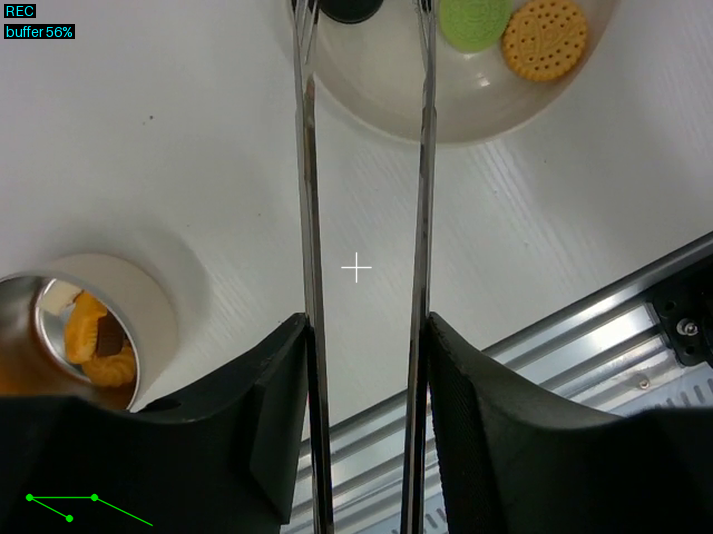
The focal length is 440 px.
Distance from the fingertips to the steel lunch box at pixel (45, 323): 30.0 centimetres.
